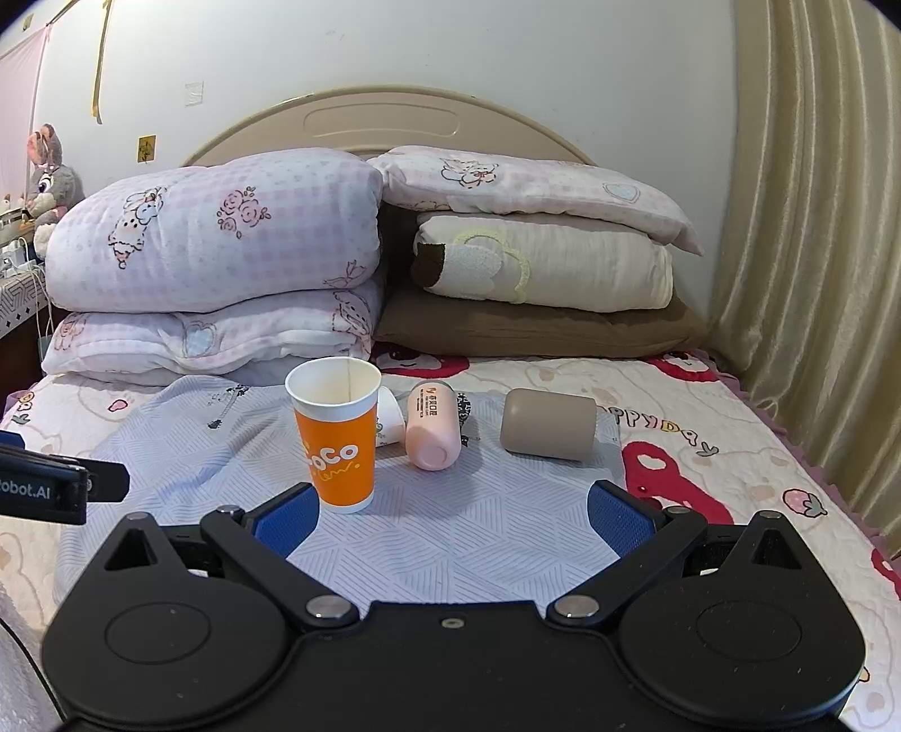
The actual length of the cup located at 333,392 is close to 147 millimeters.
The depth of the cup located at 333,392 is 393 millimeters.
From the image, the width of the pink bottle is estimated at 56 millimeters.
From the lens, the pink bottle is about 441 millimeters away.
